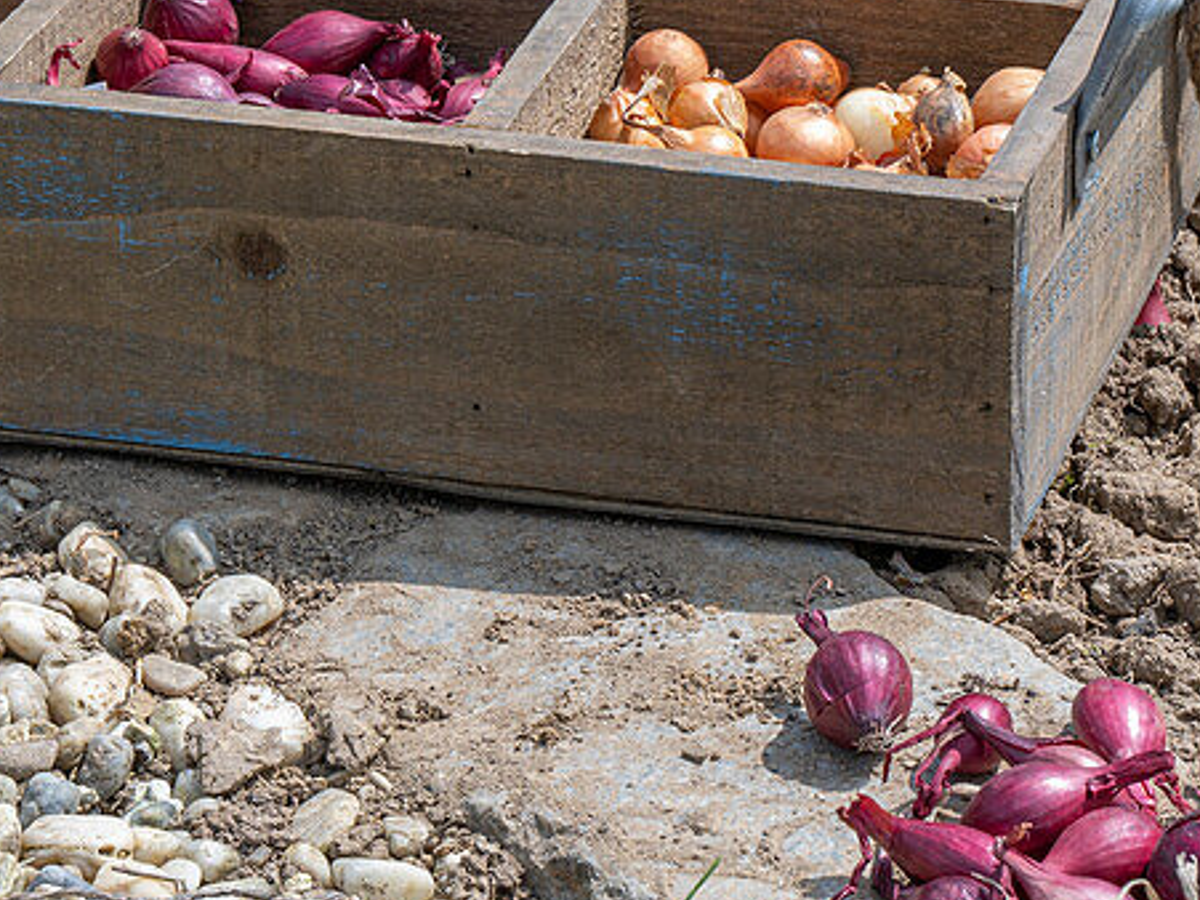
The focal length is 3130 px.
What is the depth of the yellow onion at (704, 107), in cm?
354.1
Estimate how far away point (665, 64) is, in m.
3.660
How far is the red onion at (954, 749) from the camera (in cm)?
293.2
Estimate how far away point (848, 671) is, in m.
2.988
